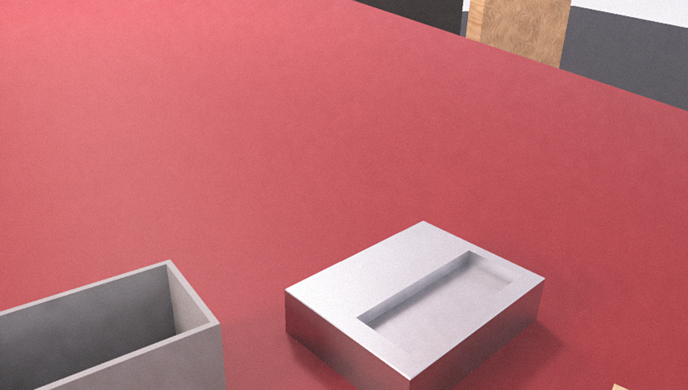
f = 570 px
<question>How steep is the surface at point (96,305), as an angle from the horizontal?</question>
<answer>90 deg.</answer>
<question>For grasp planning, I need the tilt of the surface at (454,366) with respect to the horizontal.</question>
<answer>90 deg.</answer>
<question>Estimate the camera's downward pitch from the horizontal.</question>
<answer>26 deg.</answer>
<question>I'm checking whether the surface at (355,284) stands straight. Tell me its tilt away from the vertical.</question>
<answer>90 deg.</answer>
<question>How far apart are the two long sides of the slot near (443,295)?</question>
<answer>3 centimeters.</answer>
